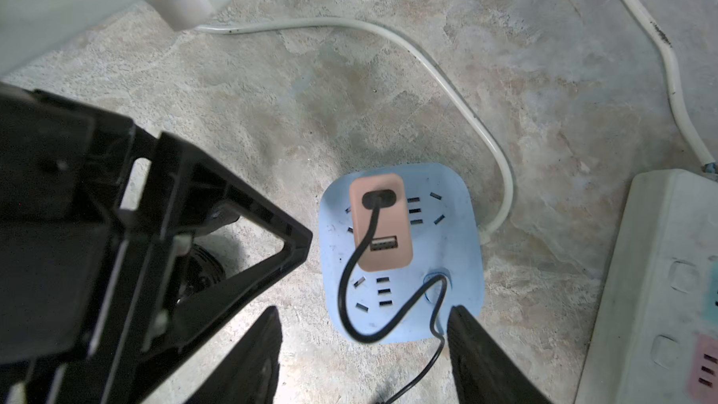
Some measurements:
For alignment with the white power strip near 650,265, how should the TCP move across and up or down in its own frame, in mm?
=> right: 175 mm; down: 31 mm
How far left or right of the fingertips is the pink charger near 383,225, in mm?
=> right: 10 mm
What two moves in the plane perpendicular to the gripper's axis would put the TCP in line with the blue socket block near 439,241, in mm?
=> right: 48 mm; down: 20 mm
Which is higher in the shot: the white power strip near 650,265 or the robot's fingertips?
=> the white power strip near 650,265
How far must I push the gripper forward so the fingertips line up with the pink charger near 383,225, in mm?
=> 32 mm
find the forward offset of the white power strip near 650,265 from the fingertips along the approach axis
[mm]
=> 59 mm
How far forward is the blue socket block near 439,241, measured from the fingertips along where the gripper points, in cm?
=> 6.5 cm
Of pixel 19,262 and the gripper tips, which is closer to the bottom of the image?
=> the gripper tips
